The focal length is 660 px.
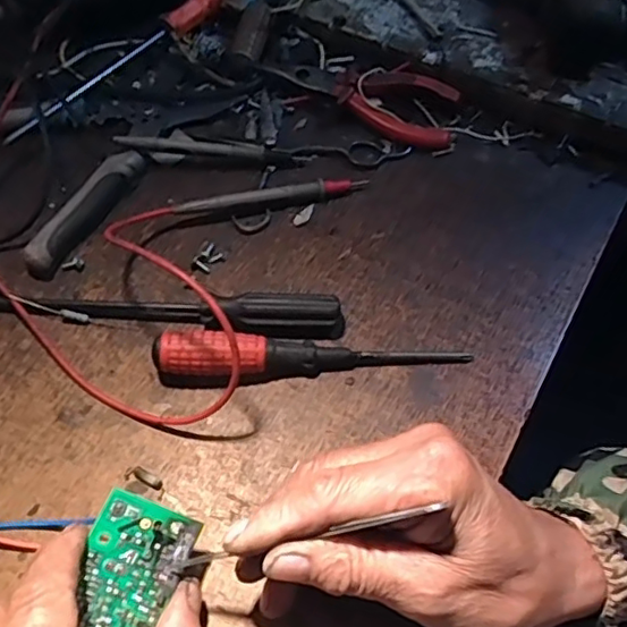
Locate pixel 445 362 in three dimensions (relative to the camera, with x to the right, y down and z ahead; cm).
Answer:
(7.4, 2.8, 36.7)

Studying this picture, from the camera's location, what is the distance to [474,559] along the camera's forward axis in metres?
0.243

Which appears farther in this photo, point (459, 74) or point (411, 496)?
point (459, 74)

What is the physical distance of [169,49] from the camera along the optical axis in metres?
0.500

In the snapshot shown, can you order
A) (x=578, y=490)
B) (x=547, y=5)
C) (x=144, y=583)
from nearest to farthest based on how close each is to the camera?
(x=144, y=583)
(x=578, y=490)
(x=547, y=5)

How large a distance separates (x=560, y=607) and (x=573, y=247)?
23.7 centimetres

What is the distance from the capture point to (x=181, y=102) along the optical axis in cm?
48.2

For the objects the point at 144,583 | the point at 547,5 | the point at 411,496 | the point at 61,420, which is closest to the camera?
the point at 411,496

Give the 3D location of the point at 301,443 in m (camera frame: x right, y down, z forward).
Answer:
(-0.006, 0.068, 0.341)

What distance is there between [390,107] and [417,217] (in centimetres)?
10.4

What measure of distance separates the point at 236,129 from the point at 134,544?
29.4 cm

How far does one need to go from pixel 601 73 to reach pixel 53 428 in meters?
0.423

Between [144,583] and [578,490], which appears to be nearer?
[144,583]

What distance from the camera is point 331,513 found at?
244 millimetres

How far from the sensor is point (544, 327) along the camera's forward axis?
0.382 meters

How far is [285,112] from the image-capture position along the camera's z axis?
48.1cm

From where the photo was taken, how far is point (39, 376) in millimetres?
363

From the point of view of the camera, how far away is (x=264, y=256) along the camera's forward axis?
411mm

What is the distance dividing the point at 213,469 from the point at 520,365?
0.584 feet

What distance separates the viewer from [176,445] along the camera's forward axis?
342 mm

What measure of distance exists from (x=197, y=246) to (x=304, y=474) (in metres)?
0.194

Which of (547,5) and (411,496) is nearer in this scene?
(411,496)

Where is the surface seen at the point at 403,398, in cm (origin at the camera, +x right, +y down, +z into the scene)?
(4.9, 4.6, 35.5)
